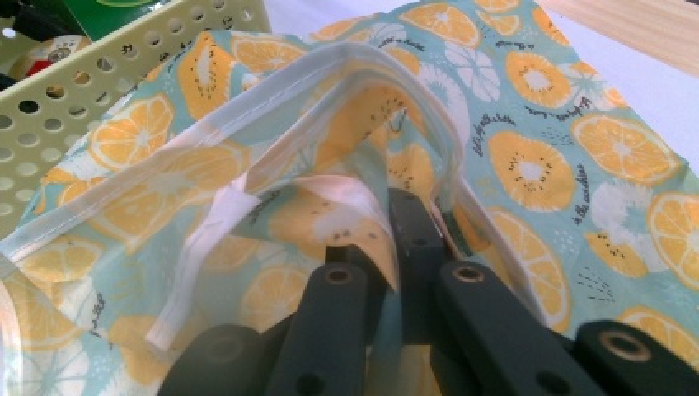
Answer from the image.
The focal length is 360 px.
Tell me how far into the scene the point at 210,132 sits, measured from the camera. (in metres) 0.136m
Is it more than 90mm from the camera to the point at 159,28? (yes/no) yes
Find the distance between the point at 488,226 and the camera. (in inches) 5.7in
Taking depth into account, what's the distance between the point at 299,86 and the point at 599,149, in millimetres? 169mm
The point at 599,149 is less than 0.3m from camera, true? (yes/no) yes
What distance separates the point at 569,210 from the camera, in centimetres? 17.9cm
